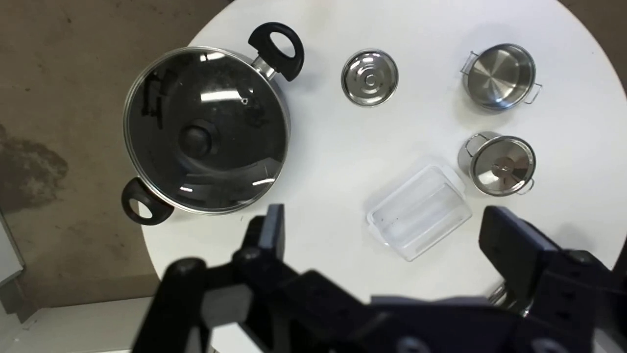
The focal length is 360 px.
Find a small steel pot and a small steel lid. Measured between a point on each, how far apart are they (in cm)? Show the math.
Small steel pot: pixel (499, 76), depth ≈ 56.6 cm
Small steel lid: pixel (370, 79), depth ≈ 58.3 cm
Gap across the image ≈ 20.1 cm
Depth gap = 58.3 - 56.6 = 1.7 cm
Distance = √(gap across the image² + depth gap²) = √(20.1² + 1.7²) = 20.2 cm
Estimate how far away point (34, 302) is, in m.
1.724
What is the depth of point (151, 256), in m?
0.732
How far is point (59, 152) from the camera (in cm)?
147.0
